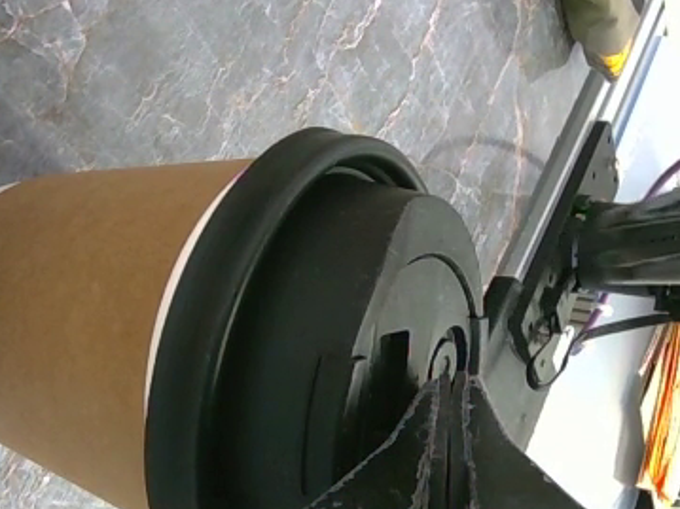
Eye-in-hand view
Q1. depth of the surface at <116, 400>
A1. 11.7 centimeters, roughly.

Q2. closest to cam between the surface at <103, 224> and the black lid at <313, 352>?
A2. The black lid at <313, 352>.

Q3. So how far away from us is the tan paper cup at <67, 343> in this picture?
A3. That's 12.7 centimeters.

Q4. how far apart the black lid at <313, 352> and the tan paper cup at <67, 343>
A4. That's roughly 4.5 centimeters.

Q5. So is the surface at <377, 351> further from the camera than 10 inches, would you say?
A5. Nope.

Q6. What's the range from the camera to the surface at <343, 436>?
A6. Roughly 10.6 centimeters.

